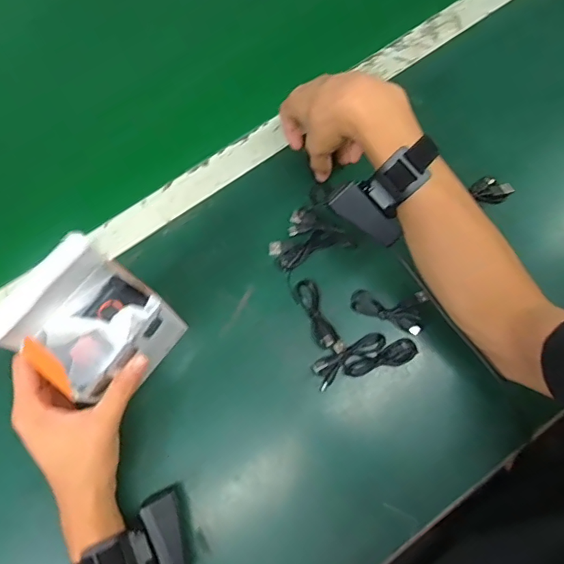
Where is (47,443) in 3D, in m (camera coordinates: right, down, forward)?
(-0.185, 0.128, 0.381)

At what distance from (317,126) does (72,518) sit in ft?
1.251

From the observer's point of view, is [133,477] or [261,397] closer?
[133,477]

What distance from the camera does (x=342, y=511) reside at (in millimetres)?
446

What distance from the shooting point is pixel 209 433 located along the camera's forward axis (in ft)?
1.517

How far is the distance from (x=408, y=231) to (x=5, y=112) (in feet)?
2.024

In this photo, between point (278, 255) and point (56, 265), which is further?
point (278, 255)

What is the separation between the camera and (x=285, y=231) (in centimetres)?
51.4

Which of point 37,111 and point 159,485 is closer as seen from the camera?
point 159,485

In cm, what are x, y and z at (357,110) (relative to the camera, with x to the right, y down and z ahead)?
(6.2, -14.1, 39.7)

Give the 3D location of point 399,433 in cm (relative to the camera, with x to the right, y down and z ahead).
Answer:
(11.2, 14.4, 45.9)

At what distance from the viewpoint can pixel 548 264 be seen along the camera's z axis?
63.3 cm

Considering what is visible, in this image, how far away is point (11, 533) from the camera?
0.446 m

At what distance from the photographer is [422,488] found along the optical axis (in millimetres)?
442

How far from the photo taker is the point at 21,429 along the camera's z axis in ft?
1.252

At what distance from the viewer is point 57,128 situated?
736 mm

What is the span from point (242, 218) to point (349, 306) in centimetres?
14.9

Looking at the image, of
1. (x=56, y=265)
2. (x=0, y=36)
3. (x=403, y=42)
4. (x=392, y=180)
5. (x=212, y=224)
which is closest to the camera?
(x=56, y=265)

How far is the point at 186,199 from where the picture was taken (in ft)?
1.731

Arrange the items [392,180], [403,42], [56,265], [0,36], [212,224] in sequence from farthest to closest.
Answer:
[0,36]
[403,42]
[212,224]
[392,180]
[56,265]

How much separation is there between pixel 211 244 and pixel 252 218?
0.173 ft

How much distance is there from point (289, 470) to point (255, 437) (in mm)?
44

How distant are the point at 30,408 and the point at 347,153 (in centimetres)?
37.4
